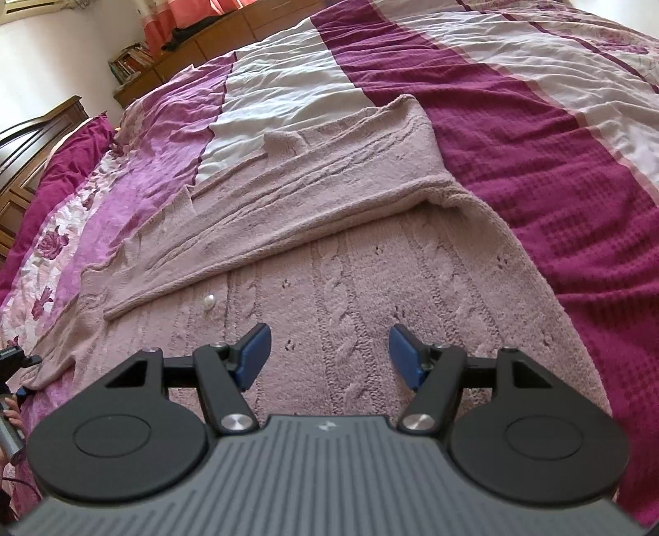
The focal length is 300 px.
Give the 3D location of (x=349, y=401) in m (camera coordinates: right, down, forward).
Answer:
(0.011, 0.075, 0.148)

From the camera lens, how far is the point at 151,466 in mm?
38

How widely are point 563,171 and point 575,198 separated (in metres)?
0.031

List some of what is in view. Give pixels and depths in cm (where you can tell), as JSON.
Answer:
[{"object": "small white button", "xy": [209, 302], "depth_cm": 23.3}, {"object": "pale pink cable-knit sweater", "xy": [350, 264]}, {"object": "dark wooden headboard", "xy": [37, 123]}]

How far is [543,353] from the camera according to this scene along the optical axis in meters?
0.117

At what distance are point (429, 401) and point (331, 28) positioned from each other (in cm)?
91.6

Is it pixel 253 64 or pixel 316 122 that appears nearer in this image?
pixel 316 122

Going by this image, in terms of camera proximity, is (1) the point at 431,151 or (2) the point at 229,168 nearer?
(1) the point at 431,151

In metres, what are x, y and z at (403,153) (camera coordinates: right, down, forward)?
(0.064, -0.088, 0.245)

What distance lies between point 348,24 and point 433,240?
800 millimetres

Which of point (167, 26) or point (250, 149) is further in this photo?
point (167, 26)

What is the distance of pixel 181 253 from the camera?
309mm

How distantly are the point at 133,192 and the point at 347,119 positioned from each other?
1.626 feet

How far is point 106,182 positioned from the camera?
805 millimetres

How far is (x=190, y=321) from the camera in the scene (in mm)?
237

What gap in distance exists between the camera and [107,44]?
162.1 cm

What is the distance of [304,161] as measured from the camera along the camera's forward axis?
0.312 meters

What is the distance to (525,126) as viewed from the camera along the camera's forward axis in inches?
8.62
